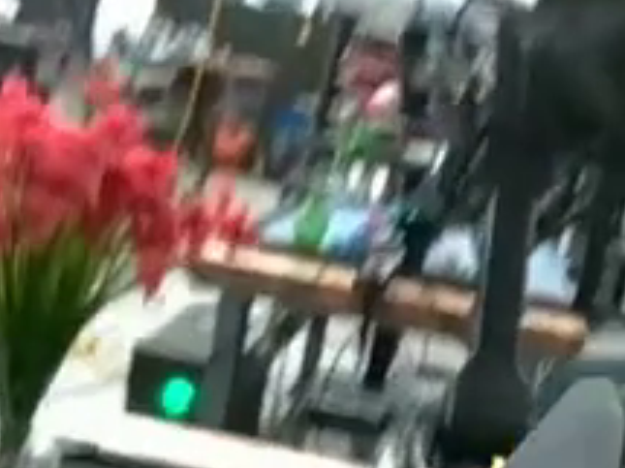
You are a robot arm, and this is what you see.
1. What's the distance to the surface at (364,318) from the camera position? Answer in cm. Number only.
182.6
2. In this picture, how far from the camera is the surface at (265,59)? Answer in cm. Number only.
579.4
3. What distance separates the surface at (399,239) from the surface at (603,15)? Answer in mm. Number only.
1566
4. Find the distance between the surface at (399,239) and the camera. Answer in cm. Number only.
200.8
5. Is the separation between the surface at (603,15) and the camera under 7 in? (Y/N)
N.
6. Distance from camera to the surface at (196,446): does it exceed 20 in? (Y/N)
Y.
